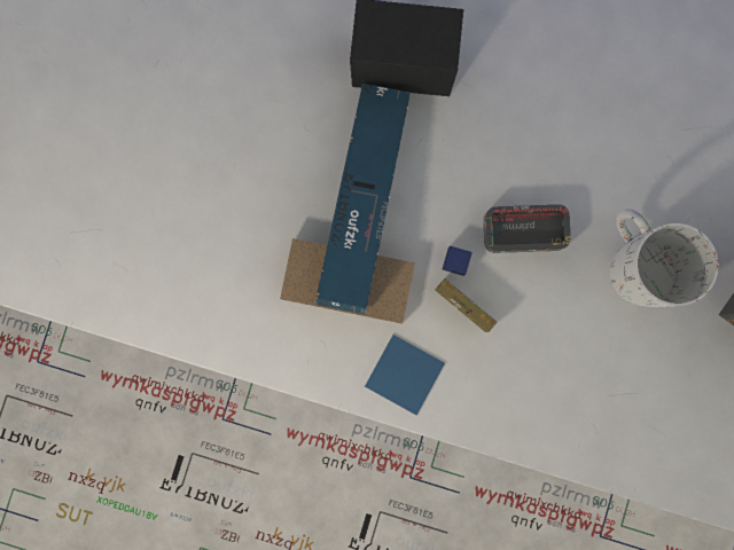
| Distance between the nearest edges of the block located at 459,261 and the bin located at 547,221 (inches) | 0.8 |
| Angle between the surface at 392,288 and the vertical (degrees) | 90 |
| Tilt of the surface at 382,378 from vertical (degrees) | 90 |
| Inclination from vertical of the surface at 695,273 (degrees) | 2 |
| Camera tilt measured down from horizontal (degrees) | 86 |
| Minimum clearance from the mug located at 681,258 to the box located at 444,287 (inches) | 5.4 |
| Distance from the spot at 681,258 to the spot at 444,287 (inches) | 10.4 |
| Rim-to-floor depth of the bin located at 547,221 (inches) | 0.6 |
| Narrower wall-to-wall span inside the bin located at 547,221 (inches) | 1.4 |
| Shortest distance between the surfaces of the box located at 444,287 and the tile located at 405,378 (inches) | 2.2 |
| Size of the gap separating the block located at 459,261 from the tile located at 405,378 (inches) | 3.6 |
